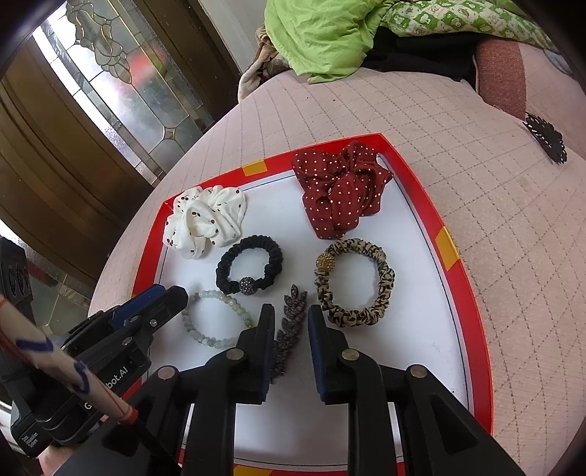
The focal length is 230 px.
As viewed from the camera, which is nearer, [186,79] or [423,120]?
[423,120]

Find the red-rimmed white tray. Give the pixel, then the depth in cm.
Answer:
(444, 241), 11.9 cm

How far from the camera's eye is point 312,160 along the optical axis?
175mm

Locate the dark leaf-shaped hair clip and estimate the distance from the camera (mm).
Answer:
(290,322), 142 mm

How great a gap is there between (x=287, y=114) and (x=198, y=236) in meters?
0.271

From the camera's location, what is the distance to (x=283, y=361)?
13.3 cm

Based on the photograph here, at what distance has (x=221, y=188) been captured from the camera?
0.711 ft

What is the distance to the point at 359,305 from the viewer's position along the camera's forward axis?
0.451ft

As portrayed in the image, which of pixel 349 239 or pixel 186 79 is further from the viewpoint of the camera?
pixel 186 79

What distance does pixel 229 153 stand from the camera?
1.045ft

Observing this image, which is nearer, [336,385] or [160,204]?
[336,385]

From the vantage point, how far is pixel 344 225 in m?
0.158

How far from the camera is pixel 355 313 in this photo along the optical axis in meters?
0.129

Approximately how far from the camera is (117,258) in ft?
0.987

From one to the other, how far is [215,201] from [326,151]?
117 mm

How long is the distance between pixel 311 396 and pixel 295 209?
15.0 centimetres

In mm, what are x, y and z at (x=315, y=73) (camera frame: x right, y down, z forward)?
(51, -349, 333)

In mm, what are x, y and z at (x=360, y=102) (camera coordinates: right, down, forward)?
(110, -232, 279)

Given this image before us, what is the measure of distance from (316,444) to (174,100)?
0.925 metres
